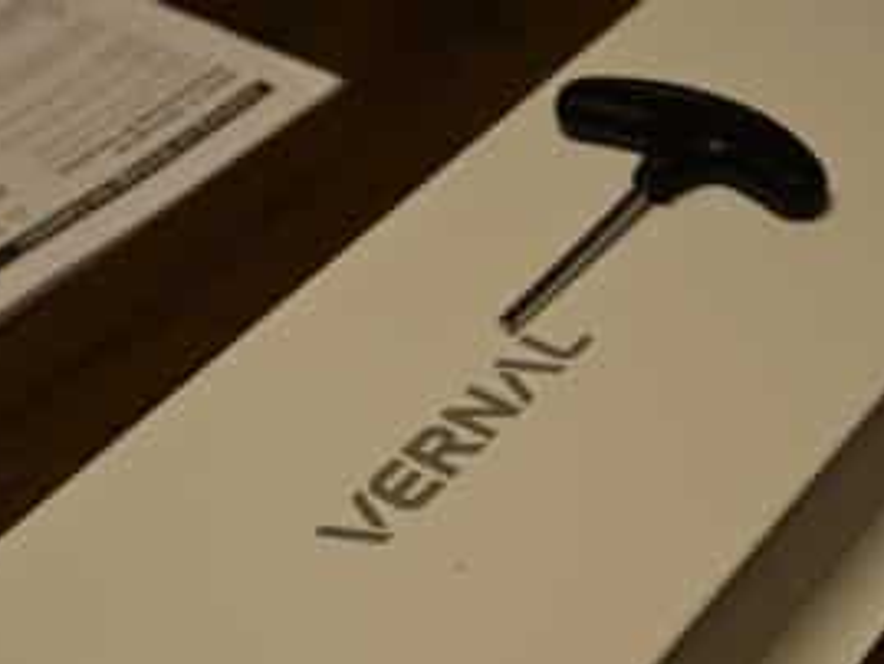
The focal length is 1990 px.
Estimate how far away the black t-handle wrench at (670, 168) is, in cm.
47.9
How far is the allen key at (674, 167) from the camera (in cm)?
47.9
